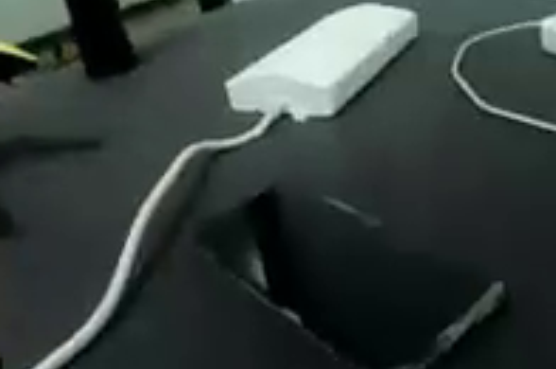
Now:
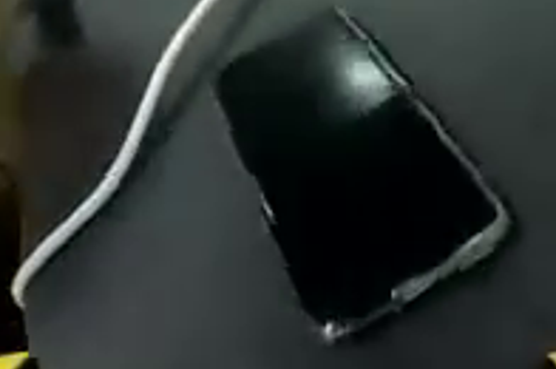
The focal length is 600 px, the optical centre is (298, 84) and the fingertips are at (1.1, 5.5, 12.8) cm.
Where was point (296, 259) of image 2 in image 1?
[332, 336]
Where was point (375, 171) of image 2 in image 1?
[380, 273]
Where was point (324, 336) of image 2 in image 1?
out of view
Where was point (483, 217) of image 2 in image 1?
[482, 285]
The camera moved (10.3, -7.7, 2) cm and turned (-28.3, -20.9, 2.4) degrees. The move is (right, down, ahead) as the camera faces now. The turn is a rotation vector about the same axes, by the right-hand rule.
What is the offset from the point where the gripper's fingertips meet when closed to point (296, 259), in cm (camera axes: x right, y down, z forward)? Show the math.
Same point in image 1: (332, 336)
Lens distortion: noticeable, but triangulation still works here
Without the rotation = (332, 336) rotated by (28.3, 20.9, -2.4) degrees = (564, 25)
Parallax in x = 564 - 296 = 268 px
Pixels from centre = 564 - 298 = 266 px
Depth = (focal length * move right - pixels from centre * move ahead) / parallax = (600 * 10.3 - 266 * 2) / 268 = (6180 - 532) / 268 = 5648 / 268 = 21.1 cm
Right of the camera ~ -0.1 cm
Down from the camera ~ 6.4 cm
Offset = (right, down, depth) - fingertips = (-0.1, 6.4, 21.1) - (1.1, 5.5, 12.8) = (-1.2, 0.9, 8.3) cm
If I closed now, would that point be between the fingertips? no
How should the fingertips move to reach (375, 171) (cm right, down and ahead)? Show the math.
Same point in image 1: (380, 273)
Lens distortion: small
Without the rotation = (380, 273) rotated by (28.3, 20.9, -2.4) degrees = (626, -39)
Parallax in x = 626 - 375 = 251 px
Pixels from centre = 626 - 298 = 328 px
Depth = (focal length * move right - pixels from centre * move ahead) / parallax = (600 * 10.3 - 328 * 2) / 251 = (6180 - 656) / 251 = 5524 / 251 = 22.0 cm
Right of the camera = (x - centre x) * depth / focal length = (375 - 298) * 22.0 / 600 = 2.8 cm
Down from the camera = (y - centre y) * depth / focal length = (171 - 84) * 22.0 / 600 = 3.2 cm
Offset = (right, down, depth) - fingertips = (2.8, 3.2, 22.0) - (1.1, 5.5, 12.8) = (1.7, -2.3, 9.2) cm
If I closed now, would that point be between the fingertips? no
